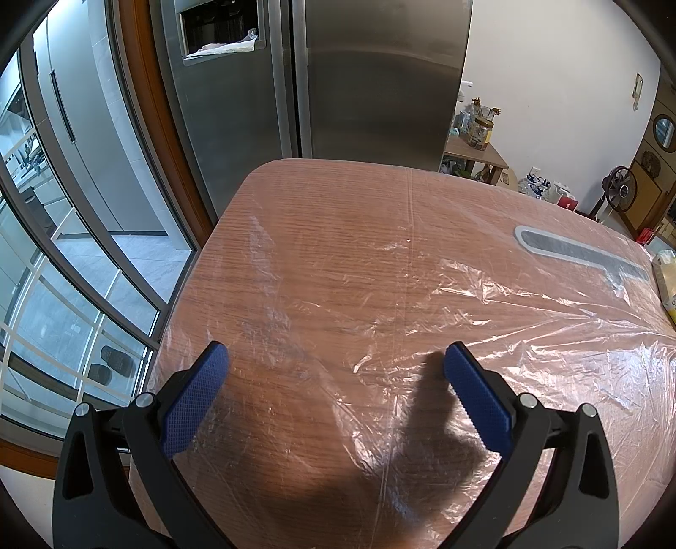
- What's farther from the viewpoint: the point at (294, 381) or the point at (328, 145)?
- The point at (328, 145).
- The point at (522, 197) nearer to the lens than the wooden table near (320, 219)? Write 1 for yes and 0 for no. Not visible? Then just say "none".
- 0.
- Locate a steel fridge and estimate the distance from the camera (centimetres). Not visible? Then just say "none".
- (320, 76), 54.9 centimetres
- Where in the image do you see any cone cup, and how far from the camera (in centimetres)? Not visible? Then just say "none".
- none
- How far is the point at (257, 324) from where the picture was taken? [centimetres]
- About 12.3 centimetres.
